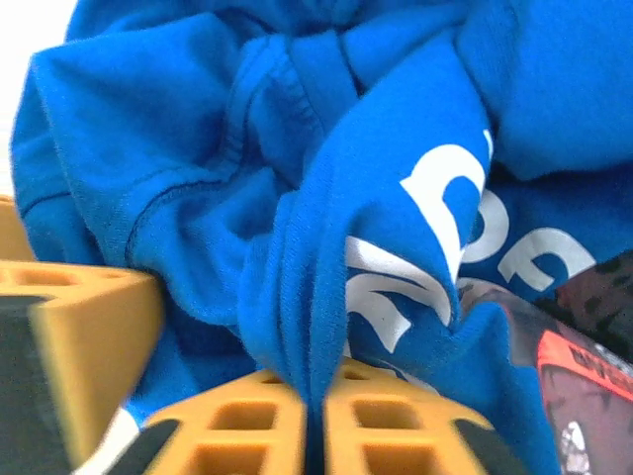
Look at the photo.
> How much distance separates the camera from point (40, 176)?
11.2 cm
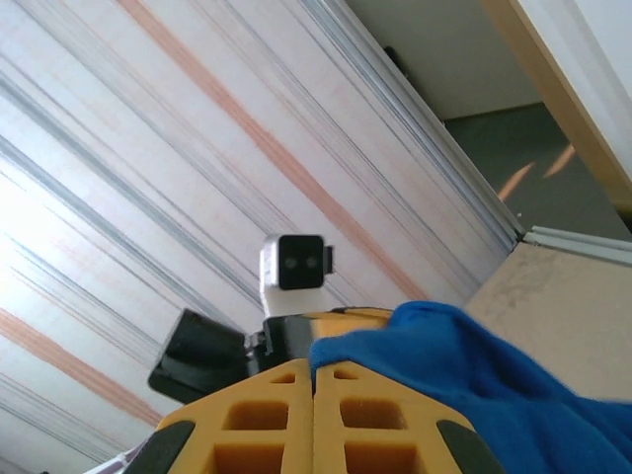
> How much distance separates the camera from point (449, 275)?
84.8 cm
